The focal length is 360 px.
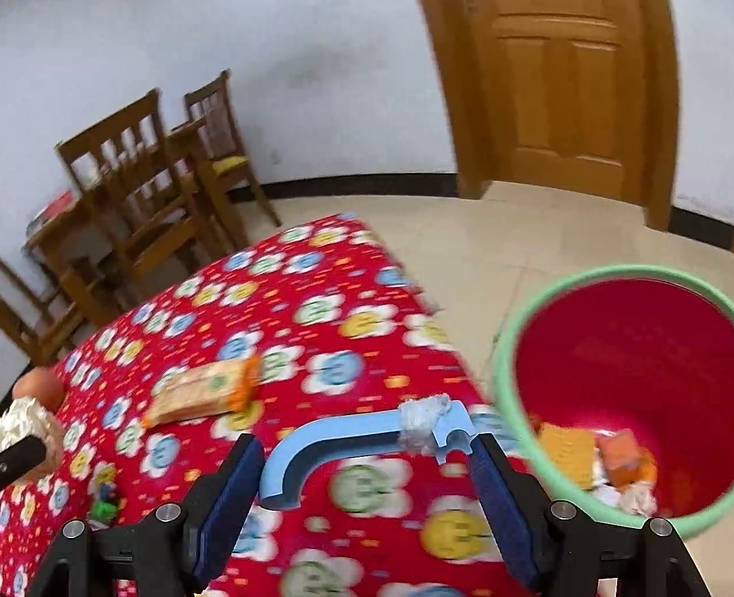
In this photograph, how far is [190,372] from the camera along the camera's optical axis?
24.4cm

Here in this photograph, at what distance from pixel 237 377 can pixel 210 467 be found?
0.063 m

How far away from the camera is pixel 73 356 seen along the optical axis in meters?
0.383

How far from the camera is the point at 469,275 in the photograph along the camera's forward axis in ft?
3.905

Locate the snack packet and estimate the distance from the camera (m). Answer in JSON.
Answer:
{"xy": [203, 392], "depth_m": 0.219}

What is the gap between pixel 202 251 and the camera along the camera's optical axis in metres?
1.944

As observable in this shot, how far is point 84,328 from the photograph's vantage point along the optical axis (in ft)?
5.748

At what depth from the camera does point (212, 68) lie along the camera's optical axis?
5.769 feet

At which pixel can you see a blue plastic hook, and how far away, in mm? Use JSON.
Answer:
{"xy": [342, 442], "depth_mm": 109}

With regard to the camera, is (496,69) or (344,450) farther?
(496,69)

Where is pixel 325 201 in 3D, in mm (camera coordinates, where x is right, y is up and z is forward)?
(-236, 563, 2003)

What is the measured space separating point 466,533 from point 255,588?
0.110m

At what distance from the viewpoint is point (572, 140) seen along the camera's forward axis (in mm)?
1330

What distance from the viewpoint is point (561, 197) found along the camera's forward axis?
1.445m

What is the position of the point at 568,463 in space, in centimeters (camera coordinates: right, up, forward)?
(24.4, -19.0, 34.6)

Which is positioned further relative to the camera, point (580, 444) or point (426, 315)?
point (580, 444)

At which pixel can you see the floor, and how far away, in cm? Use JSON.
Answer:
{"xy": [493, 227], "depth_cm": 138.0}

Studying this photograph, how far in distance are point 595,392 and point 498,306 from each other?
2.298ft

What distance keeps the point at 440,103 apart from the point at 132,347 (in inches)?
58.95

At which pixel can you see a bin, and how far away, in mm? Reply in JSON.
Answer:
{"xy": [516, 320], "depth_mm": 270}
